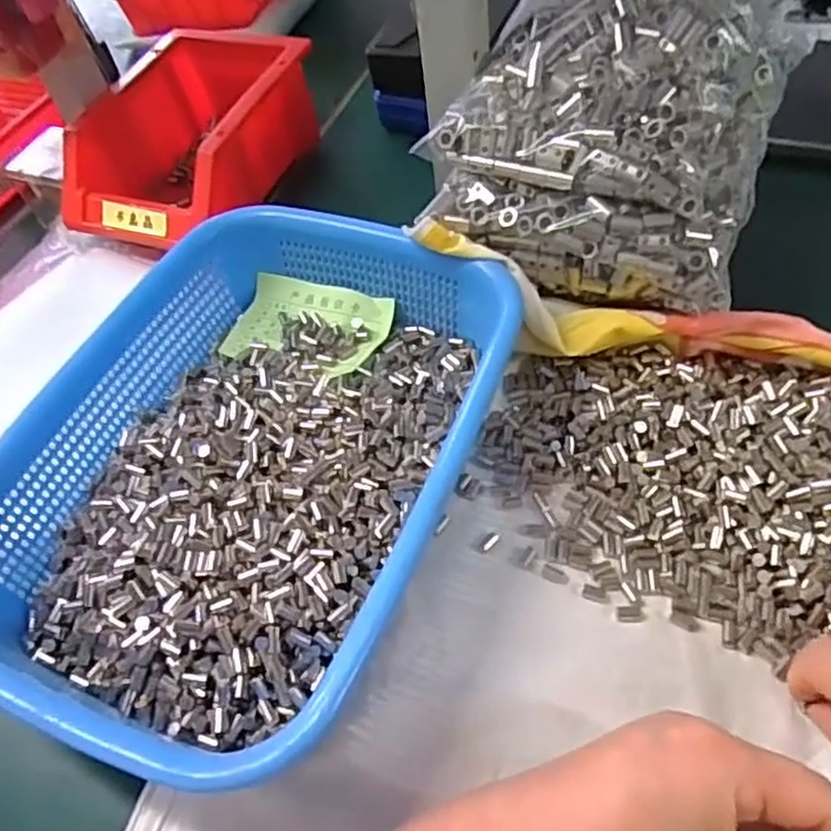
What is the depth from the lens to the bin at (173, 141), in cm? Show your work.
Edge pixels: (63, 139), (318, 139)
Actual size across the line of sight: about 18.5 cm
Size in pixels = 318 - 63 = 255 px
Focal length: about 710 px
Depth = focal length * actual size / size in pixels = 710 * 18.5 / 255 = 51.5 cm
